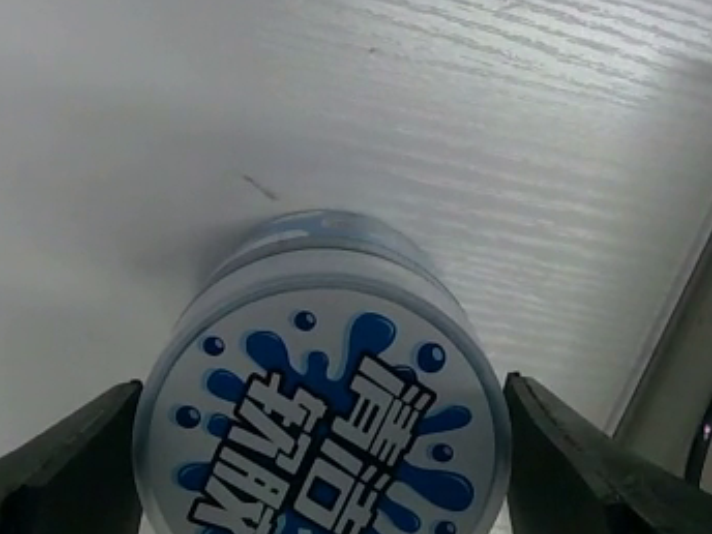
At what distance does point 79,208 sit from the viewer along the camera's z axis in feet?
0.643

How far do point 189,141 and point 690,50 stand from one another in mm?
120

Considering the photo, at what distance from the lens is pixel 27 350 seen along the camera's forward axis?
0.202 m

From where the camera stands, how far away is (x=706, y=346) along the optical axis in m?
0.199

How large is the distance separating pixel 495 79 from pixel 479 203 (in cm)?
2.9

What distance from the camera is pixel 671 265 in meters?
0.204

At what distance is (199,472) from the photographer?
13.2cm

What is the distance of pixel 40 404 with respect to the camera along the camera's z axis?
0.205 metres

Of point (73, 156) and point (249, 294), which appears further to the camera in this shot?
point (73, 156)

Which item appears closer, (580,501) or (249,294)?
(580,501)

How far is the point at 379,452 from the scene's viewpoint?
0.132 metres

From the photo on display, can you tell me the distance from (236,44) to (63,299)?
75 mm

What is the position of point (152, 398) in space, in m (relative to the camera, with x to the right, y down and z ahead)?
(-0.033, 0.021, 0.130)

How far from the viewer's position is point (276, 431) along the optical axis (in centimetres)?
13.1

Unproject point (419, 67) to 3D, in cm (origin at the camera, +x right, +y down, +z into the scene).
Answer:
(1.5, -4.7, 19.2)

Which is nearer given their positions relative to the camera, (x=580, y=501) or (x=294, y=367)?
(x=580, y=501)

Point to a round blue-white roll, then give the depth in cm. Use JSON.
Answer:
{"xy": [321, 483], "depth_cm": 13.3}

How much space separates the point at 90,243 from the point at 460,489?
0.112 meters
